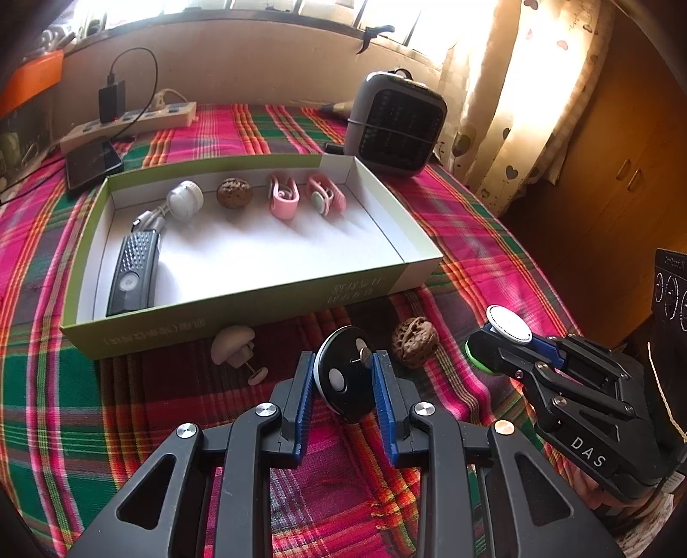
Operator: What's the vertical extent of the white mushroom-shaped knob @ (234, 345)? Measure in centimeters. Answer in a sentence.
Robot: Its top is 2.2 centimetres up.
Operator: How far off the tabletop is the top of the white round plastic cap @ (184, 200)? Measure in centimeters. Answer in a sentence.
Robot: It reaches 2.9 centimetres.
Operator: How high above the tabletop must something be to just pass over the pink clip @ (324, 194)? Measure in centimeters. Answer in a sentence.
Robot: Its top is 2.0 centimetres up.
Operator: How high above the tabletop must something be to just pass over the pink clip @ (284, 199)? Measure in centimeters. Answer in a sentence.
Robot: Its top is 2.0 centimetres up.
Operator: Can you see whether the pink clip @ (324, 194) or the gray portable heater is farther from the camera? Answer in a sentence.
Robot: I'd go with the gray portable heater.
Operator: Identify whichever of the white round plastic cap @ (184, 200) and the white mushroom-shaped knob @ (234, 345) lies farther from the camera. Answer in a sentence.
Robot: It's the white round plastic cap.
